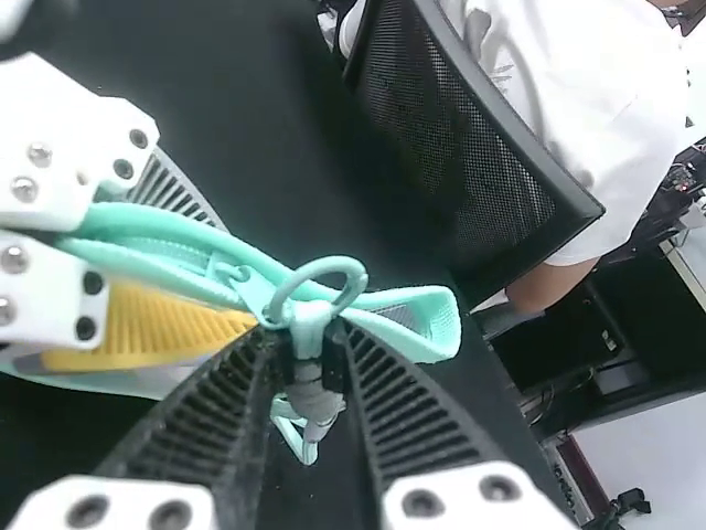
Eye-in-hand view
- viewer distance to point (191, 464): 8 centimetres
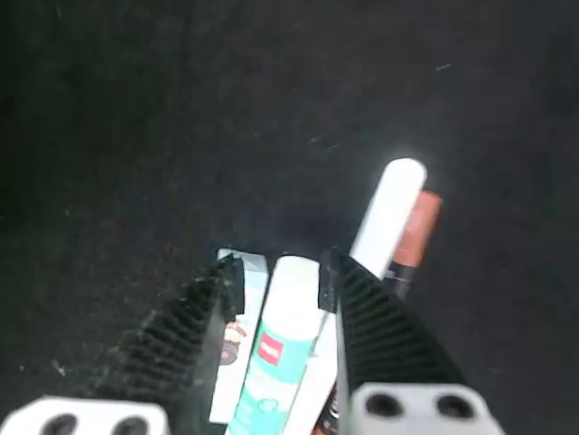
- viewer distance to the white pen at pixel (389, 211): 14 centimetres
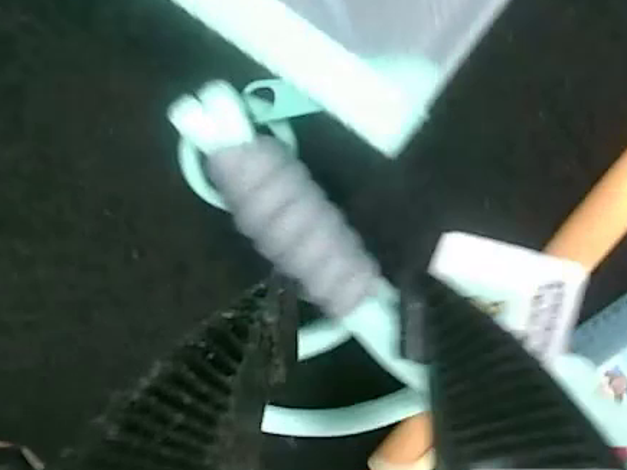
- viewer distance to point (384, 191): 14 centimetres
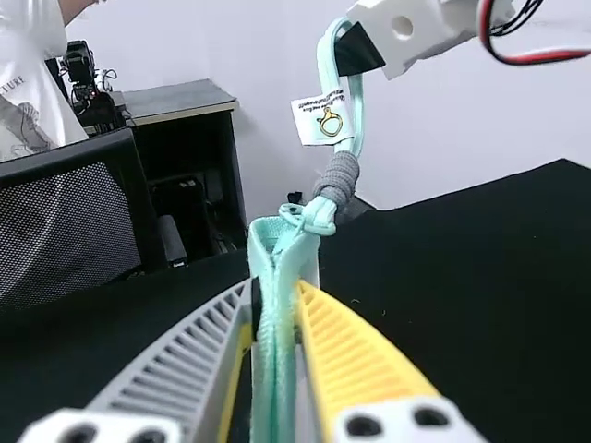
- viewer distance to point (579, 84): 79 centimetres
